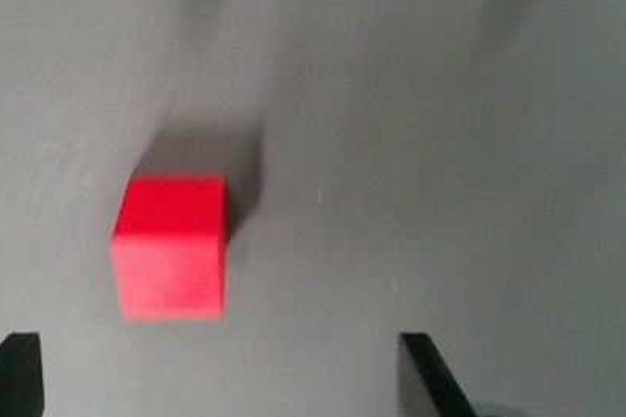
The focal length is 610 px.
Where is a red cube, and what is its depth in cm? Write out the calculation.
Pixel: (168, 240)
Opposite edges: (167, 176), (167, 319)
Size in the image = 319 - 176 = 143 px
Physical size ~ 4.9 cm
Depth = focal length * physical size / size in the image = 610 * 4.9 / 143 = 20.9 cm
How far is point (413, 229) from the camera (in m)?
0.229
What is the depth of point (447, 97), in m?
0.201
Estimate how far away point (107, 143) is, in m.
0.211
